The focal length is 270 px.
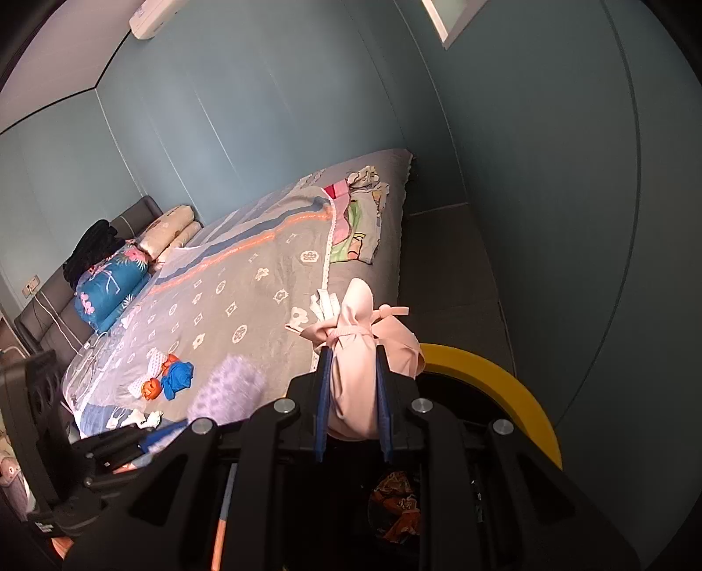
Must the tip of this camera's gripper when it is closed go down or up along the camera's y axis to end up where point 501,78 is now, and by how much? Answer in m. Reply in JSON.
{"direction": "up", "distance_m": 0.338}

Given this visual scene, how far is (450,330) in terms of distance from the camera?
921mm

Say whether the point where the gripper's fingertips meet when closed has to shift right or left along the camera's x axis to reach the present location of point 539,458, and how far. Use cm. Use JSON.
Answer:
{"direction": "right", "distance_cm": 5.0}

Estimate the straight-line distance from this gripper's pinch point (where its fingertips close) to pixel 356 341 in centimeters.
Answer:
1.6

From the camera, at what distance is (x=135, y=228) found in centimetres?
187.5

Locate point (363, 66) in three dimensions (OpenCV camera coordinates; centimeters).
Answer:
(5.5, -123.2, 115.2)

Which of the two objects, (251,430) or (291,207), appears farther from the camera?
(291,207)

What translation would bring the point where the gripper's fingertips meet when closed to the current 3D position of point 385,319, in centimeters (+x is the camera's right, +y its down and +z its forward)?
(1.7, -1.7, 2.5)

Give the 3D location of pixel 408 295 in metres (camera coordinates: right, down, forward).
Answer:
(0.237, 0.046, 1.152)

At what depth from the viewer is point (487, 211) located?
879 mm

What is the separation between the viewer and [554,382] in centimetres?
33.6

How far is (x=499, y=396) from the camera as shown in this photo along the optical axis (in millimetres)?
183

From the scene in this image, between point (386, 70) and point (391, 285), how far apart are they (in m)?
1.299

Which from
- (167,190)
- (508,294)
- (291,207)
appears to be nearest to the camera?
(508,294)

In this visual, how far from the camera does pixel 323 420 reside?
78 mm

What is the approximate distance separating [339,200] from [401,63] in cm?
104.0

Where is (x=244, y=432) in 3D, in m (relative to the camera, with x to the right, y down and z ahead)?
(-0.032, 0.044, 0.067)

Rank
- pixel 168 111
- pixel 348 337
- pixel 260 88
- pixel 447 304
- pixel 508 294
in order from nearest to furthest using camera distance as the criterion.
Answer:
pixel 348 337 < pixel 508 294 < pixel 447 304 < pixel 260 88 < pixel 168 111

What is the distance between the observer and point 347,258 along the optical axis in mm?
587

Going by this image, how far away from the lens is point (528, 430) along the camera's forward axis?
0.486 ft

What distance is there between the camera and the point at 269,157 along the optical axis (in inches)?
64.62

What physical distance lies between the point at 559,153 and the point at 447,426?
29.4cm

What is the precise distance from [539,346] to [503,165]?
37.9cm

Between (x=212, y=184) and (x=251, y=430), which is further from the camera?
(x=212, y=184)

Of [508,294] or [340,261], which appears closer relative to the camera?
[340,261]

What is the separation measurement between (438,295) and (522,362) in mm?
519

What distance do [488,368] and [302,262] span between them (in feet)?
1.519
